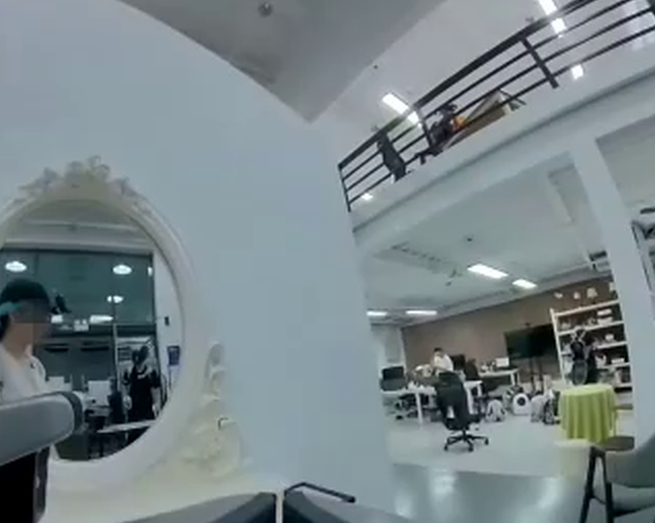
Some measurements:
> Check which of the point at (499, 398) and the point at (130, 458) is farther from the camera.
The point at (499, 398)
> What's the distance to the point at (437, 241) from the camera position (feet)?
12.2 feet
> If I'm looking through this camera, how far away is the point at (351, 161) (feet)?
13.0 feet
